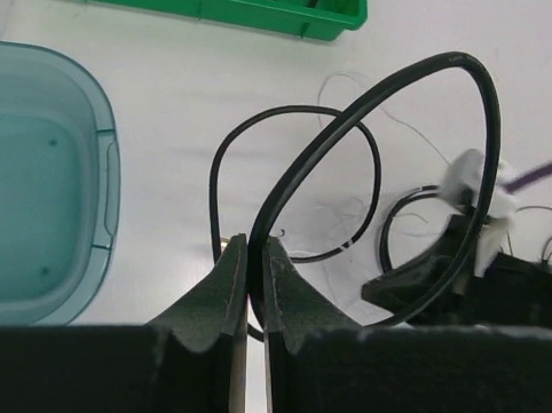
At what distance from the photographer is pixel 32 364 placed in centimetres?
3.2

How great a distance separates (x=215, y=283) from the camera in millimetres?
100

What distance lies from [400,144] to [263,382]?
1.053 ft

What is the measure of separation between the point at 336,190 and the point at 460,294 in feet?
0.74

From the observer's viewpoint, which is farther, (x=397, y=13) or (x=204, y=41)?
(x=397, y=13)

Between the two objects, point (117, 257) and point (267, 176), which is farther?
point (267, 176)

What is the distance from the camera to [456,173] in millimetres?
309

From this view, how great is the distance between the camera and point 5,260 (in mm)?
411

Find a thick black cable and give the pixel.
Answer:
(491, 120)

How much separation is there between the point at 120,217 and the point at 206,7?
0.810 ft

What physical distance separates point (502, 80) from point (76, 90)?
0.56 metres

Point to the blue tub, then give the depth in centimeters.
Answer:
(108,175), 37.5 centimeters

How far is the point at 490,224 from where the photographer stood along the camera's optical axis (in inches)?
11.62

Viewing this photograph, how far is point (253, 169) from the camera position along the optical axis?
499mm

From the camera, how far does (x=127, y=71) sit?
0.48m

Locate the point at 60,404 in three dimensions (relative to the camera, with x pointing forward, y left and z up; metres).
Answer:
(0.031, 0.015, -0.014)

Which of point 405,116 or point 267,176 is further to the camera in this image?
point 405,116

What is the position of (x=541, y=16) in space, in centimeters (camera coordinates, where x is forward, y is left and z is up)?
(68.0, -40.2, 28.9)

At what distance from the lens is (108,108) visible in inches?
15.15
